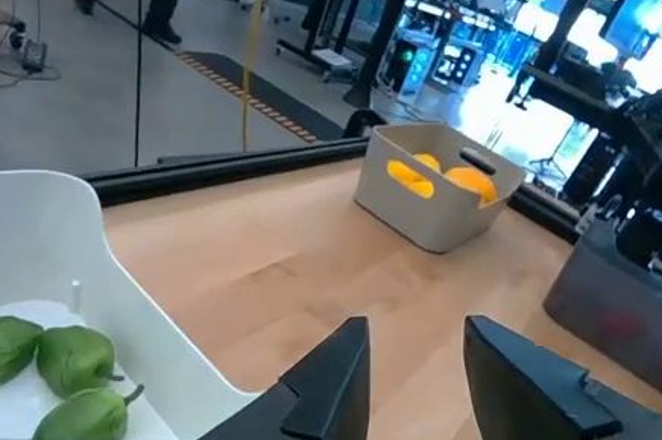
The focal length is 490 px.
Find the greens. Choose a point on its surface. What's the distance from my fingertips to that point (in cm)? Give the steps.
Where the fingertips would meet: pixel (414, 346), depth ≈ 11.0 cm
Greens: pixel (44, 360), depth ≈ 23.5 cm
Forward = object depth - fingertip depth = 23.5 - 11.0 = 12.5 cm
Right of the fingertips ≈ -16.6 cm
Down from the fingertips ≈ 2.9 cm
Straight-line distance = √(forward² + right² + down²) = √(12.5² + (-16.6)² + 2.9²) = 21.0 cm
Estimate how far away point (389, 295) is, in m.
0.426
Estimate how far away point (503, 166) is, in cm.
63.6
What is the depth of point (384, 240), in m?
0.504
